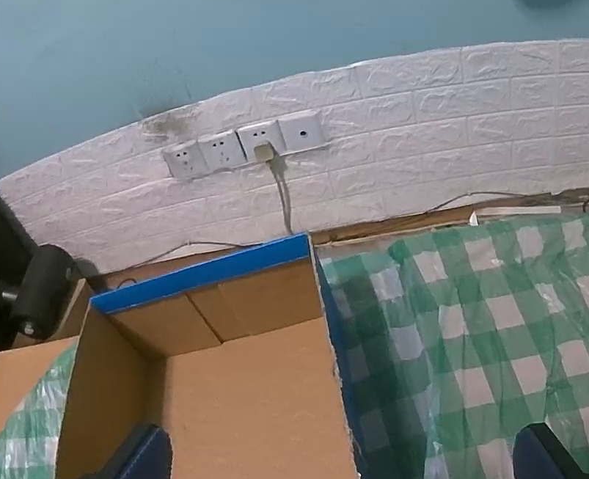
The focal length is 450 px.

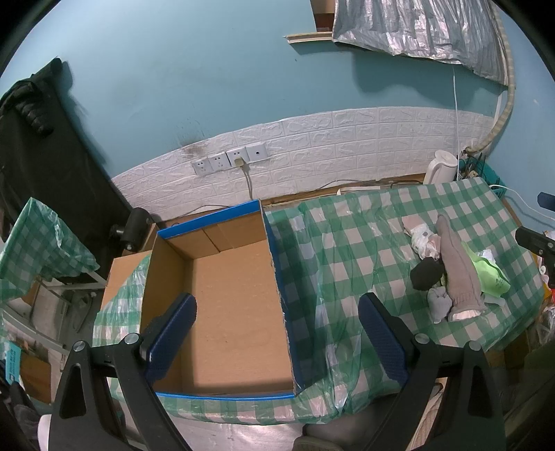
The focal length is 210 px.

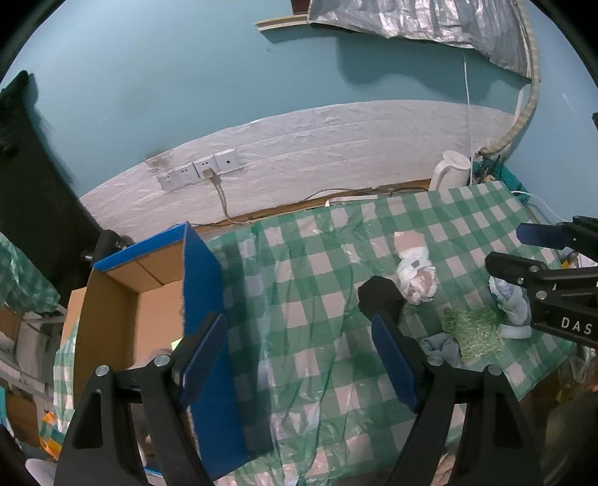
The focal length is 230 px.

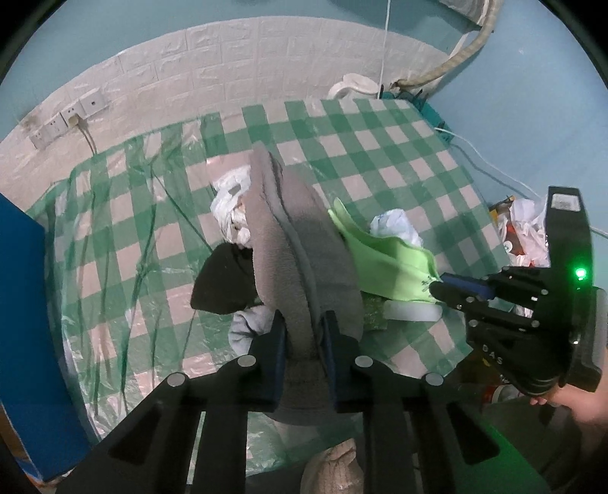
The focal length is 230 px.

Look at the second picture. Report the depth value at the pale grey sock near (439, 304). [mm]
253 millimeters
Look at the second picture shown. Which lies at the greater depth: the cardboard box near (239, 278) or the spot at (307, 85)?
the spot at (307, 85)
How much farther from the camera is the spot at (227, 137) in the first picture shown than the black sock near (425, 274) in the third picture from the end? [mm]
601 millimeters
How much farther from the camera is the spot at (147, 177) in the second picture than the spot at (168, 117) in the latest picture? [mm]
300 millimeters
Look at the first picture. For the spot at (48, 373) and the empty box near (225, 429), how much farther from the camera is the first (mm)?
91 millimeters
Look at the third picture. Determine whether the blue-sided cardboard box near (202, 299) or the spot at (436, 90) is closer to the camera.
the blue-sided cardboard box near (202, 299)
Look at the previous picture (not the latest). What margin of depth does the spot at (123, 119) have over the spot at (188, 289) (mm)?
287 millimeters
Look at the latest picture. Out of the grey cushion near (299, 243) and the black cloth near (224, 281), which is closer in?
the grey cushion
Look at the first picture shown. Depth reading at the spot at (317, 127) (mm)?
867 millimeters
